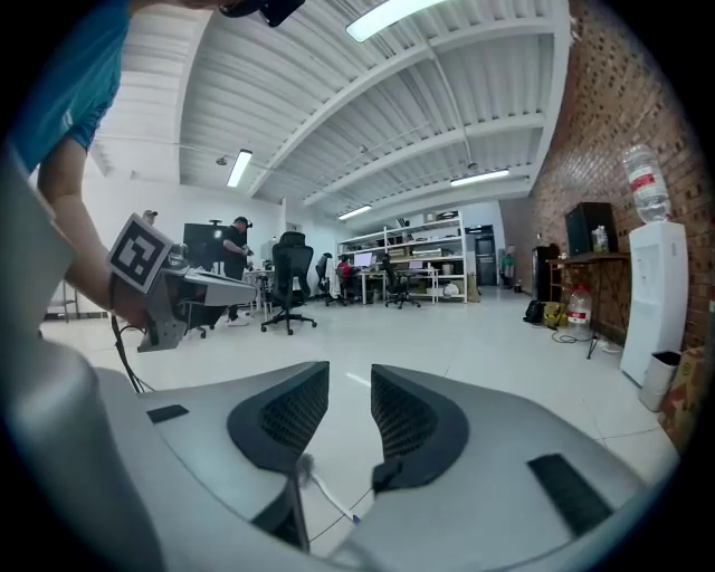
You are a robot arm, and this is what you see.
Along the viewing direction, how far away is the point at [421, 324] (m)?
Answer:
2.04 m.
Find the distance between the point at [437, 269] and the point at [360, 193]. Answer in m.
Answer:
2.90 m.
camera to the point at [439, 369] distance pls
Answer in m.
Answer:
0.97 m.
For the point at [361, 215] and the point at [360, 193], whose distance to the camera is larger?
Answer:
The point at [361, 215].
For this image, determine the depth of the point at [242, 336]. Answer in m.
Answer:
1.62 m.
